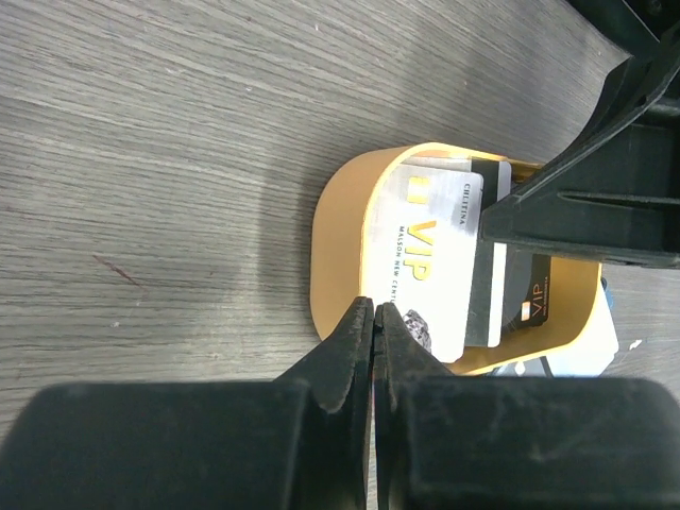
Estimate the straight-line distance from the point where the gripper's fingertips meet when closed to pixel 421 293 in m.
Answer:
0.060

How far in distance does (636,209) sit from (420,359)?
140 mm

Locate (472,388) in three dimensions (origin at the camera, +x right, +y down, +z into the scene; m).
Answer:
(0.010, 0.010, 0.033)

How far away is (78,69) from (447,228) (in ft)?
0.486

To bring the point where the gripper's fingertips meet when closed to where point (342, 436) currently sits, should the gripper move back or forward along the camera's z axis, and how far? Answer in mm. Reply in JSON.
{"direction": "back", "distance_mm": 102}

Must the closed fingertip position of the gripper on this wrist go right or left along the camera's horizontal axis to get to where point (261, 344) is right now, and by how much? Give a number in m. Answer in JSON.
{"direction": "left", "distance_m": 0.042}

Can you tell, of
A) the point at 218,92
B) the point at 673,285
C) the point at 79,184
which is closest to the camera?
the point at 79,184

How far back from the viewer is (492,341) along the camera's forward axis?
0.219m

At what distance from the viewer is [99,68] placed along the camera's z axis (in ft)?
0.493

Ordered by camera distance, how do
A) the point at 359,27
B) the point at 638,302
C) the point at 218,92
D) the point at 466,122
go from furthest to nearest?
the point at 638,302 > the point at 466,122 > the point at 359,27 > the point at 218,92

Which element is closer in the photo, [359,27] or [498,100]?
[359,27]

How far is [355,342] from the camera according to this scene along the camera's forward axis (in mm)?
106

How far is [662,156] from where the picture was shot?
176mm

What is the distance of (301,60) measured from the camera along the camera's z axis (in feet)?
0.621

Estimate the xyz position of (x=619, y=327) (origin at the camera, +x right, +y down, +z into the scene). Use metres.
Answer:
(0.256, 0.067, 0.397)

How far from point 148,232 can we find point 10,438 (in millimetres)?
136

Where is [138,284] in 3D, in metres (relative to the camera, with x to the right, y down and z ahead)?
(-0.068, 0.010, 0.162)

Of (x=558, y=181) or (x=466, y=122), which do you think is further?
(x=466, y=122)

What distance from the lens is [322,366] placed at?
9.1 cm

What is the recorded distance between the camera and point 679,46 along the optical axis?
16.6 centimetres

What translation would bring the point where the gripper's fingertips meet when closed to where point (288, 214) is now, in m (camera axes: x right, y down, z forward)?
(-0.031, -0.036, 0.044)

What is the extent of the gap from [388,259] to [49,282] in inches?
4.76

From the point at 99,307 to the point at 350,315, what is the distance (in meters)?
0.085

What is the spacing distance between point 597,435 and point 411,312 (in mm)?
172

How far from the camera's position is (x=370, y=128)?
21.3 centimetres

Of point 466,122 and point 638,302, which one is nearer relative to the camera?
point 466,122

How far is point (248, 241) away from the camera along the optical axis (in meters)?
0.184
